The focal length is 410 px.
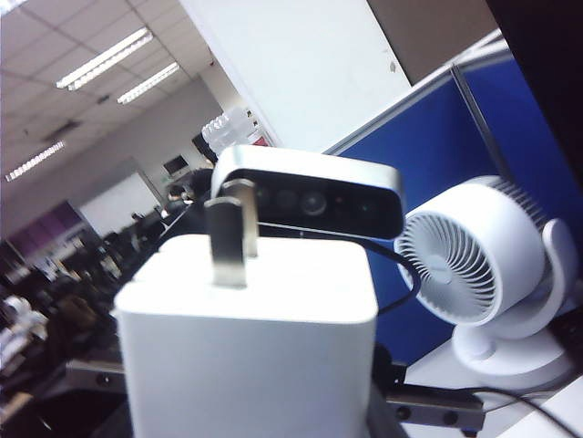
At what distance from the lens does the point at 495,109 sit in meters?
0.676

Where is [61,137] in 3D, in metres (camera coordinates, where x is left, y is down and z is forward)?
(2.965, -1.009, 5.245)

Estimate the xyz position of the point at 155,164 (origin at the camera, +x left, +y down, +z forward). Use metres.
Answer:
(1.853, -0.691, 5.434)

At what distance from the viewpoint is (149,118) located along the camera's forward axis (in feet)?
17.393

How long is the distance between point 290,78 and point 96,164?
4532 millimetres

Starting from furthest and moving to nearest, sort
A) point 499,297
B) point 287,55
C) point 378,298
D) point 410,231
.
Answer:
1. point 287,55
2. point 378,298
3. point 410,231
4. point 499,297

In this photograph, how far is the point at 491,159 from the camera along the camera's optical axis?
0.743 meters

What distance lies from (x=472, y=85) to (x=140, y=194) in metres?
5.337

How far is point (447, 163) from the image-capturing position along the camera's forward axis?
2.383ft

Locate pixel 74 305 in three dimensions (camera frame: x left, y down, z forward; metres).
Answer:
(1.565, 0.616, 2.927)

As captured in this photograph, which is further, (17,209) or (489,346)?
(17,209)

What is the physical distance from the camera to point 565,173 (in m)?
0.613

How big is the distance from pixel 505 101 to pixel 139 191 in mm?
5388

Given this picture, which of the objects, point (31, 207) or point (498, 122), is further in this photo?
point (31, 207)

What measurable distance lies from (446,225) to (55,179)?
5.828 meters

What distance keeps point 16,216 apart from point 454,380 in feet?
20.066

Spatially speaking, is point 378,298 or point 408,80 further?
point 408,80

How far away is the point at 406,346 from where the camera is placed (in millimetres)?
756

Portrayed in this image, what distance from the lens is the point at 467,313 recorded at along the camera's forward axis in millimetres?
585

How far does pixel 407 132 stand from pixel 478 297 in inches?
11.51

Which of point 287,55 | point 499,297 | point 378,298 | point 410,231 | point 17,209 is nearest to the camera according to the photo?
point 499,297

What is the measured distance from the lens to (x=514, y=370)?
0.588 m

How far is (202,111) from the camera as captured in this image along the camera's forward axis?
5.345 meters
